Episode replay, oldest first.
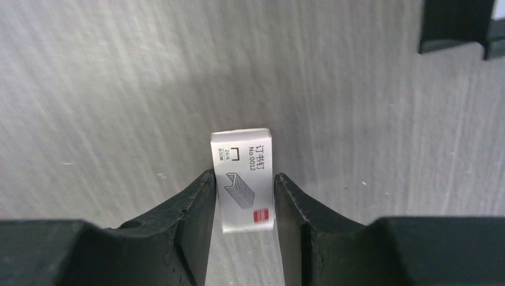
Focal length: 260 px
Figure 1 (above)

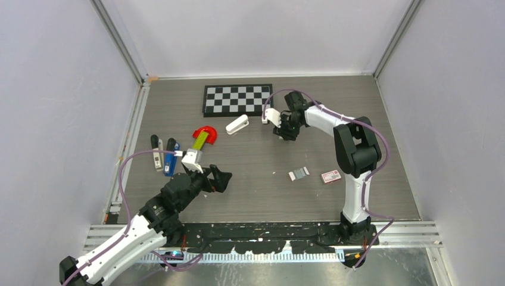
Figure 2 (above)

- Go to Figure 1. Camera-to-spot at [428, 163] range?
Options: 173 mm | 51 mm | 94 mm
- 173 mm
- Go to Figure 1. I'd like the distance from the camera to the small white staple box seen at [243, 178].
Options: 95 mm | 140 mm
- 140 mm
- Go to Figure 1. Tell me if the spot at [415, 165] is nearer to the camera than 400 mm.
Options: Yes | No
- Yes
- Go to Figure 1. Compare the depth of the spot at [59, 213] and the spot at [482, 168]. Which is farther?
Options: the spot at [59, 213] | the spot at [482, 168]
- the spot at [482, 168]
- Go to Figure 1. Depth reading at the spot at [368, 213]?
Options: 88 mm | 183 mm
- 183 mm
